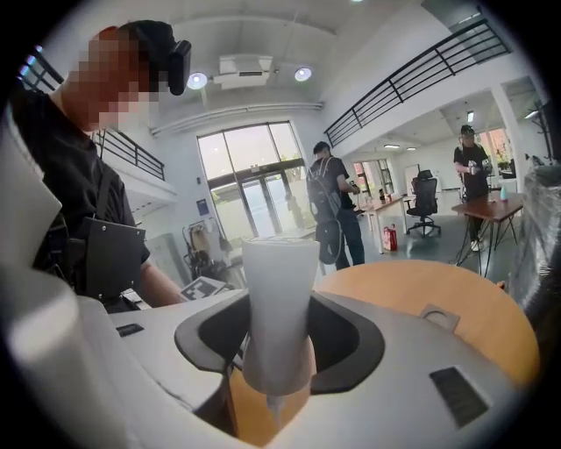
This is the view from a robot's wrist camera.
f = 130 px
the spot at pixel (196, 203) distance from lens: 15.7 ft
the spot at pixel (229, 108) distance from viewpoint: 14.1 ft
true distance the spot at pixel (229, 108) to the spot at pixel (196, 203): 13.9 ft
the spot at pixel (230, 113) distance to camera: 14.8 ft
